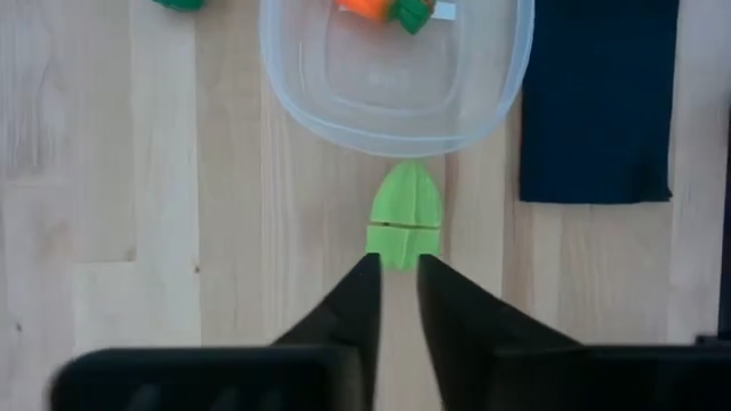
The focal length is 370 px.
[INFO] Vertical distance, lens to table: 0.279m.
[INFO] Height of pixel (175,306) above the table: 0.000m.
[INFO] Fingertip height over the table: 0.172m.
